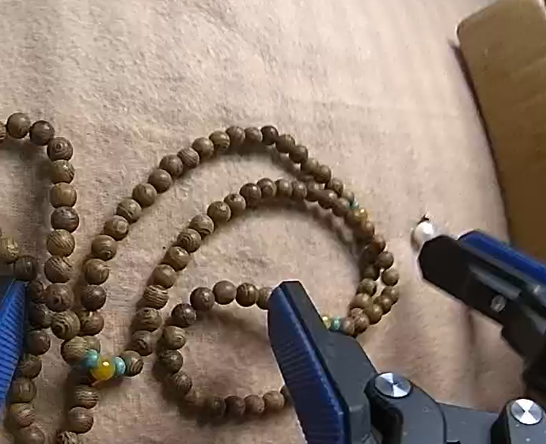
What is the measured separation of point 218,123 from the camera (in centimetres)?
15.2

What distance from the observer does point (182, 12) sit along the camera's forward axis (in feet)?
0.506

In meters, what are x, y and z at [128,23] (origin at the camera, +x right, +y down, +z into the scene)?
(-0.044, -0.063, 0.140)

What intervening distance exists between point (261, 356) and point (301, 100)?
0.092 meters

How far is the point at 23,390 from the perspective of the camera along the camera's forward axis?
102mm

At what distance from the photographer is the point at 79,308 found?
11.4 centimetres

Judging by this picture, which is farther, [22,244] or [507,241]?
[507,241]

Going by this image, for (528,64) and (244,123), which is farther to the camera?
(528,64)

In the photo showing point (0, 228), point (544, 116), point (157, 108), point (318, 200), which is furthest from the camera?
point (544, 116)

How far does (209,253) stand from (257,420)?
53mm

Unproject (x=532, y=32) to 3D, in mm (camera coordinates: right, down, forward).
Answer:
(141, -89, 215)

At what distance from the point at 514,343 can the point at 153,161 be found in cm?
12.5

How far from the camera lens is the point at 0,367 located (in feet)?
0.278

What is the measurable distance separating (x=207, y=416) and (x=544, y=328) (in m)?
0.101

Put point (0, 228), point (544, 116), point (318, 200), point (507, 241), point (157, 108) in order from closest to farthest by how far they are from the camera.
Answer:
1. point (0, 228)
2. point (157, 108)
3. point (318, 200)
4. point (544, 116)
5. point (507, 241)

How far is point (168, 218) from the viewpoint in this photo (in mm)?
136

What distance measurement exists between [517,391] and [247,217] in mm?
197

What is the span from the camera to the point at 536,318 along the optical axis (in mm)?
131

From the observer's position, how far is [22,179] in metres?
0.112

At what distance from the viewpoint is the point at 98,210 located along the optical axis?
0.405ft

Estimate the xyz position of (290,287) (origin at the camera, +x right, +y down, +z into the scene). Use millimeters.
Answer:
(5, 16, 117)

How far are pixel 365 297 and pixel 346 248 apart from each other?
1.9cm
